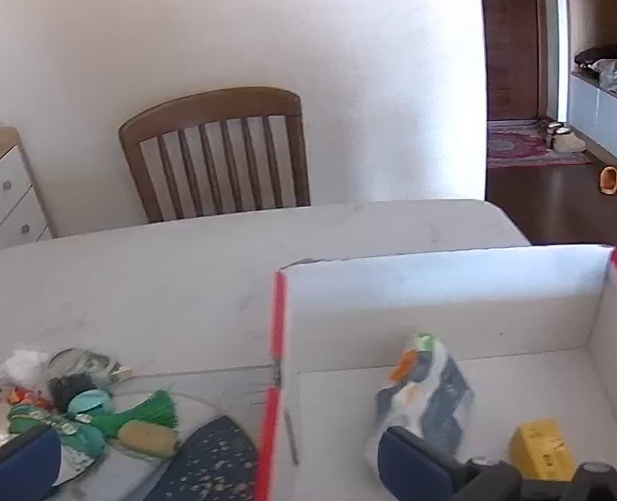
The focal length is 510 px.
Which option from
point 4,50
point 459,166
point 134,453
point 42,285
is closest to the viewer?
point 134,453

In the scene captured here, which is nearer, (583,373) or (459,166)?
(583,373)

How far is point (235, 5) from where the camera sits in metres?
1.15

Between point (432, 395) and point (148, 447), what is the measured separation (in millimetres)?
219

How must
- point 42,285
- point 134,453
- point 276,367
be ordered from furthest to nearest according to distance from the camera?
point 42,285
point 134,453
point 276,367

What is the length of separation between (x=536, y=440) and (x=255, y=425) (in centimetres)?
21.8

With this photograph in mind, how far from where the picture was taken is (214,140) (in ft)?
4.16

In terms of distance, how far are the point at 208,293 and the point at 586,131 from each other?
110.39 inches

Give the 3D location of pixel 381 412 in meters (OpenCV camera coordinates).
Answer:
(0.055, 0.116, 0.358)

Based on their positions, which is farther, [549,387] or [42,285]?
[42,285]

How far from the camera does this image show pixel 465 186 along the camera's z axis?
4.752ft

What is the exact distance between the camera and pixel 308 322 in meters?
0.40

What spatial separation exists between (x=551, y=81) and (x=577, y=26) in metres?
0.41

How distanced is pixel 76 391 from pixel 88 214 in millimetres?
1097

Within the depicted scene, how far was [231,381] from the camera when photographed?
0.44 m

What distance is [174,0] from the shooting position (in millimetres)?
1119

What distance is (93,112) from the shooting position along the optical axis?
4.072 ft

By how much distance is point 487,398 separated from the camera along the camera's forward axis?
15.21 inches

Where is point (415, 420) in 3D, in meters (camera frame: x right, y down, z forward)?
(0.070, 0.105, 0.308)

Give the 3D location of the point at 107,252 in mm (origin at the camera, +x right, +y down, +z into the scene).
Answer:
(-268, -1, 652)

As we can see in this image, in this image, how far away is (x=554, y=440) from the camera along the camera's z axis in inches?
12.10

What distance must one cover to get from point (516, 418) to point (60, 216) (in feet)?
4.48

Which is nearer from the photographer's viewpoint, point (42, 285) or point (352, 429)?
point (352, 429)
